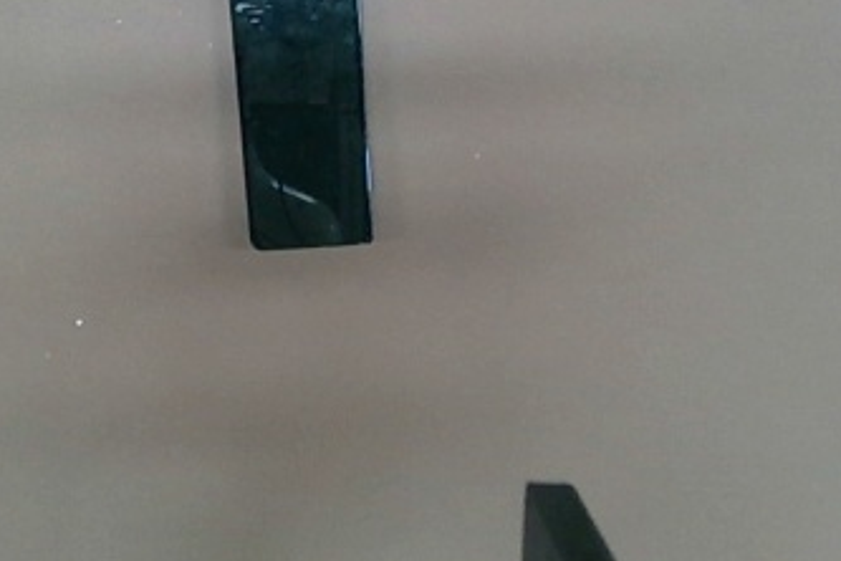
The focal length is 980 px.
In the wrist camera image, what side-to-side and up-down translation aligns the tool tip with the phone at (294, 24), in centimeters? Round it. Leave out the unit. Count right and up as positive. [1, 8]
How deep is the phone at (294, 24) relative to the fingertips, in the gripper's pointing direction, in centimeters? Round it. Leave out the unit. 39
